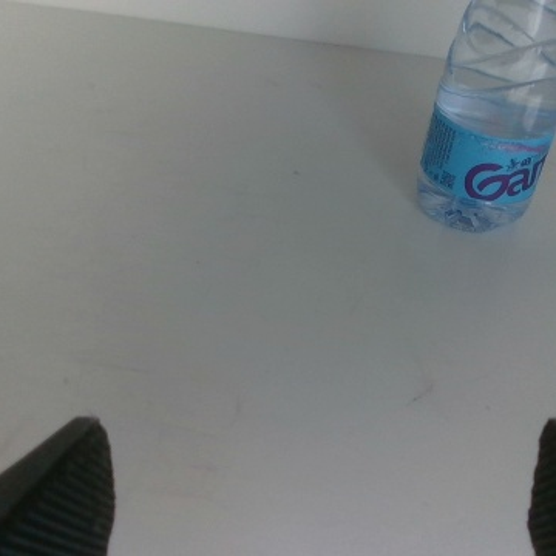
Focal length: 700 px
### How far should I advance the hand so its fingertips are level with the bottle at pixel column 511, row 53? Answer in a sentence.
I'd say 0.260 m.

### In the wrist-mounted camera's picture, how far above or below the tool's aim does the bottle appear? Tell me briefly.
0.055 m up.

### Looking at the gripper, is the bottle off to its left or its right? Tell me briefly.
The bottle? right.

